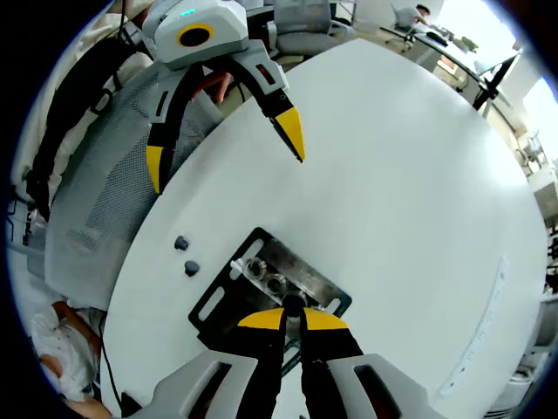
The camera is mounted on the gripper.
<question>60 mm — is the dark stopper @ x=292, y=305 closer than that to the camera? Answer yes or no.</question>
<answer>No</answer>
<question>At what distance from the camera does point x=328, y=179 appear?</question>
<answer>225 mm or so.</answer>
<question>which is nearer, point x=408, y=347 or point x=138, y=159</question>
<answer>Point x=408, y=347, I think.</answer>
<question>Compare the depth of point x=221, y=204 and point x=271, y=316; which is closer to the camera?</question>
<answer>Pretty sure it's point x=271, y=316.</answer>
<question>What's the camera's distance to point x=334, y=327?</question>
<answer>About 80 mm.</answer>
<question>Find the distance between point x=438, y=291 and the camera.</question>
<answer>181 mm.</answer>
